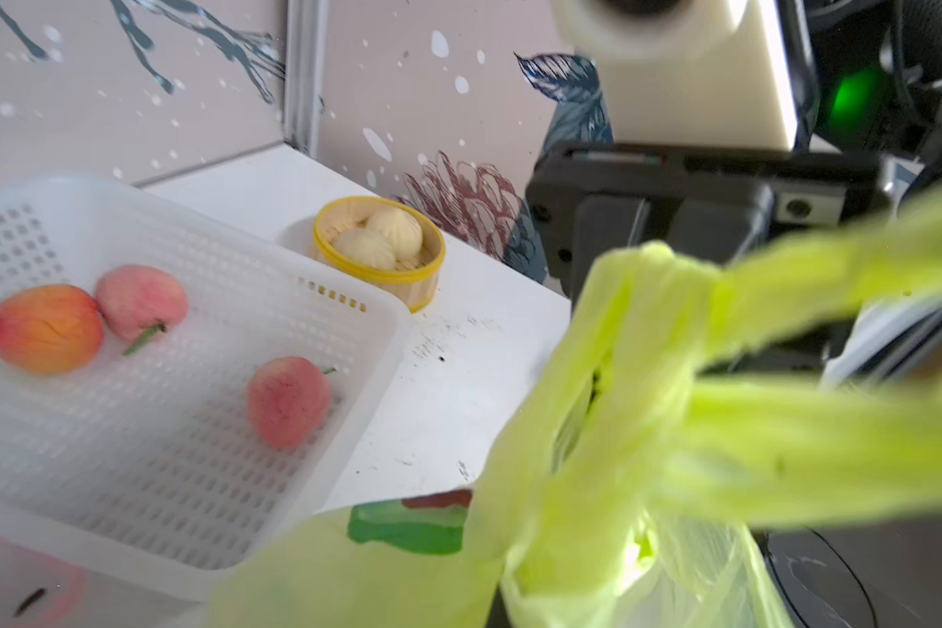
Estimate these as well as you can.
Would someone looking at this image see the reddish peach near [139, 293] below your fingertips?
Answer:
no
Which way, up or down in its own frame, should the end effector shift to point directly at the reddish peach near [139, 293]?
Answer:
down
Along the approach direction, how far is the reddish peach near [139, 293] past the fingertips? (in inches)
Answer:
11.5 inches
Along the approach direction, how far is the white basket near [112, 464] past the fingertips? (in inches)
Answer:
7.7 inches
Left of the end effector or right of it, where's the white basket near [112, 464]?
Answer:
left
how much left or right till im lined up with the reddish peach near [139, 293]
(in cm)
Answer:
32.9 centimeters to the left
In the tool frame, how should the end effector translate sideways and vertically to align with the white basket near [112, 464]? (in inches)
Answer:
12.3 inches to the left, 6.7 inches down
